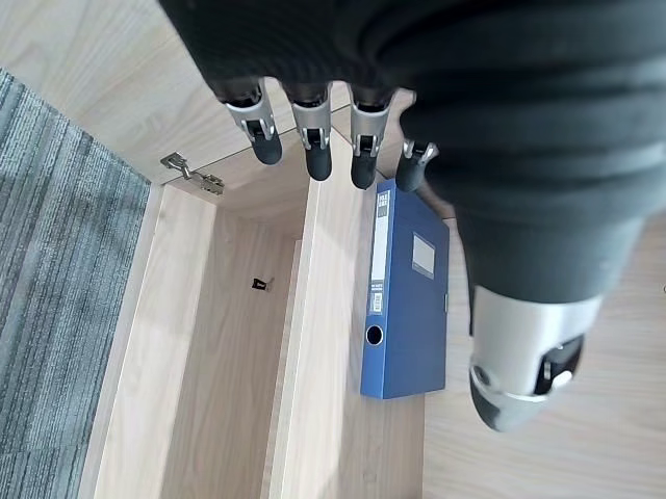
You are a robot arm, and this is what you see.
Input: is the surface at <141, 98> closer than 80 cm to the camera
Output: yes
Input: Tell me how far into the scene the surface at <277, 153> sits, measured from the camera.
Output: 16.6 cm
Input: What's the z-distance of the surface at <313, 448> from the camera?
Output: 34.7 cm
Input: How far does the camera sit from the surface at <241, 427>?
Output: 71.2 cm
